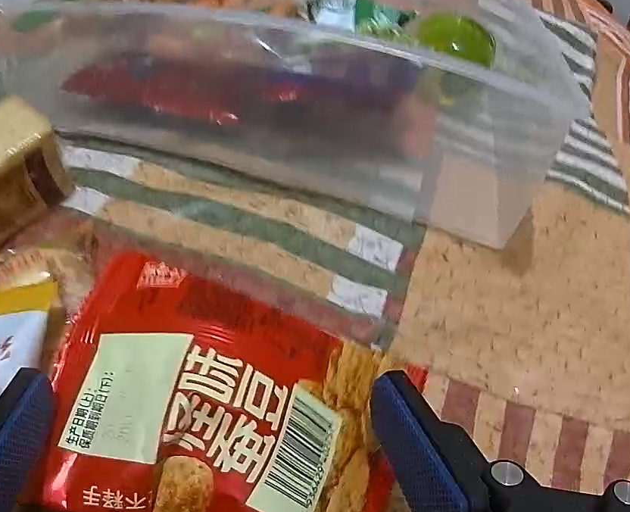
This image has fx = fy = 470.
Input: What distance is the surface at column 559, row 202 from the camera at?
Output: Around 21 centimetres.
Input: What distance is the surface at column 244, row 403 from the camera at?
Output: Around 10 centimetres.
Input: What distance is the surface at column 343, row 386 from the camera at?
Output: Around 12 centimetres.
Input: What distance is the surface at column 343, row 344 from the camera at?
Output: Around 13 centimetres.
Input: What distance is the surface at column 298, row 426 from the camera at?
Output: Around 11 centimetres.
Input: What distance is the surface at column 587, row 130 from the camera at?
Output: Around 27 centimetres.
